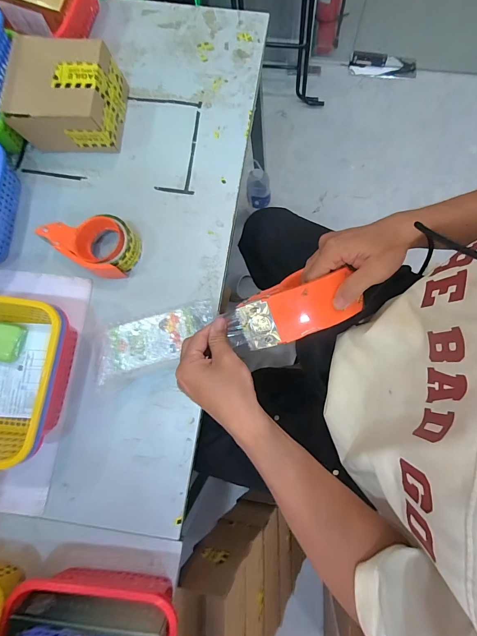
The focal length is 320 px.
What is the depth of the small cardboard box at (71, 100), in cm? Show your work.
Edge pixels: (1, 95), (128, 95)
True size ≈ 22.7 cm
Apparent size = 128 - 1 = 127 px
Depth = focal length × true size / apparent size = 320 × 22.7 / 127 = 57.2 cm
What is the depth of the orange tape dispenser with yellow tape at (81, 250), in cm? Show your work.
Edge pixels: (40, 226), (124, 278)
True size ≈ 16.7 cm
Apparent size = √((124 - 40)² + (278 - 226)²) = 99 px
Depth = focal length × true size / apparent size = 320 × 16.7 / 99 = 54.0 cm
